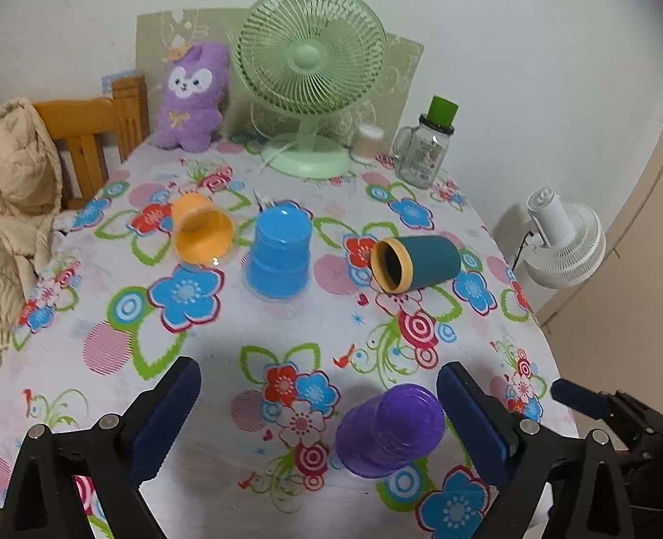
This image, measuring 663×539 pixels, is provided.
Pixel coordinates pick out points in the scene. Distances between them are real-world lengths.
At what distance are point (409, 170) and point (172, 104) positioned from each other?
478 millimetres

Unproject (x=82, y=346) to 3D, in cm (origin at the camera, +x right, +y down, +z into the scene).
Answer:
(-24.8, 7.6, 21.1)

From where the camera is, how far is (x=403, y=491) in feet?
0.652

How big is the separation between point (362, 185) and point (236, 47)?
324 millimetres

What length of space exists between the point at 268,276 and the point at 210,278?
7.6 centimetres

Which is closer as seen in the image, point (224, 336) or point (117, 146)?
point (224, 336)

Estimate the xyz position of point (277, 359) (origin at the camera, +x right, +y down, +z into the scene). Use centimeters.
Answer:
(-5.0, 8.4, 26.5)

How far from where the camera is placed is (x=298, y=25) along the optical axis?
0.291 m

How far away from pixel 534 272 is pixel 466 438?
83.2 centimetres

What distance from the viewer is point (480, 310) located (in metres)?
0.372

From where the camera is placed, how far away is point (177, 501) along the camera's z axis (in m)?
0.153

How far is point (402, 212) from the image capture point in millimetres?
491

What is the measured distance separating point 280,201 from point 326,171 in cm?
12.5

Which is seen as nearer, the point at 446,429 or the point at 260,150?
the point at 446,429

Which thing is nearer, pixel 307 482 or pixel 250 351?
pixel 307 482

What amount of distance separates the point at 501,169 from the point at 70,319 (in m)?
0.967

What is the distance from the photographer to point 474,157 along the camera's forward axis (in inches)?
26.82

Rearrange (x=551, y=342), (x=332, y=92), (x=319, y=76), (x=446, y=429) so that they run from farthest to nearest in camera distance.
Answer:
(x=551, y=342), (x=332, y=92), (x=319, y=76), (x=446, y=429)

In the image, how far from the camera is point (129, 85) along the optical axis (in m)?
0.409

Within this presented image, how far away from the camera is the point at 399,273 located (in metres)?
0.362

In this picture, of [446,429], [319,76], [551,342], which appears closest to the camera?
[446,429]

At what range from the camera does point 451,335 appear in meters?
0.330

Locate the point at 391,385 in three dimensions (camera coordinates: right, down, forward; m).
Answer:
(0.059, 0.113, 0.271)
